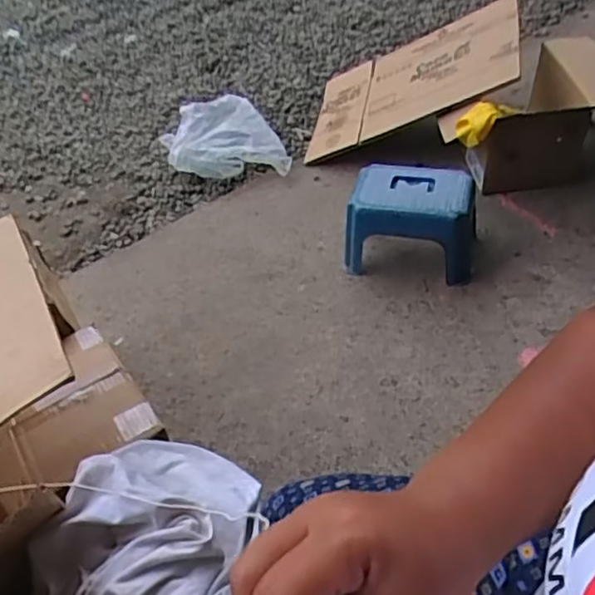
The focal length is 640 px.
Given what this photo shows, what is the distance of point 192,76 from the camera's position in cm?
219.6

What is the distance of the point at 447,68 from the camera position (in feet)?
5.86

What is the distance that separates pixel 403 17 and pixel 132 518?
2297 mm

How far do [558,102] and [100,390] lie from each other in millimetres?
1562

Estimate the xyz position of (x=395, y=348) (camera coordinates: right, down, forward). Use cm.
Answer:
(20.8, 10.8, 134.2)

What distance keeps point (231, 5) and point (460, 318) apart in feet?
6.14

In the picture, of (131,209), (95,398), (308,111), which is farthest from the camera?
(308,111)

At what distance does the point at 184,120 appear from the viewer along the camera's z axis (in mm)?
1873

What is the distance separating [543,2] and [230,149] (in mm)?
1520

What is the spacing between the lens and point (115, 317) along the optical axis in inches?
59.00

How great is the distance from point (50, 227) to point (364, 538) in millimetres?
1710

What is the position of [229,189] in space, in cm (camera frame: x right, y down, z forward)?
(-19.3, -30.7, 181.4)

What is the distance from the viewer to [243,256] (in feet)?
5.24

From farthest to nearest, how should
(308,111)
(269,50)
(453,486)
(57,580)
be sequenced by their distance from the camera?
1. (269,50)
2. (308,111)
3. (57,580)
4. (453,486)

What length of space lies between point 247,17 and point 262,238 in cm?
133.9

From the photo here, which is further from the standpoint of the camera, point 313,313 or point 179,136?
point 179,136

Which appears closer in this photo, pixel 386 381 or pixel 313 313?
pixel 386 381

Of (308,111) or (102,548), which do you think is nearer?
(102,548)

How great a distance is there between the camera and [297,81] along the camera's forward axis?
216.7 centimetres

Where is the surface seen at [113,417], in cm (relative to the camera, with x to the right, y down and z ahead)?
(-27.2, 17.7, 94.1)

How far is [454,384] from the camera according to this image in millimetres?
1260

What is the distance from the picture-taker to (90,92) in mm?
2191

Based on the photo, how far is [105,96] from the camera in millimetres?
2179
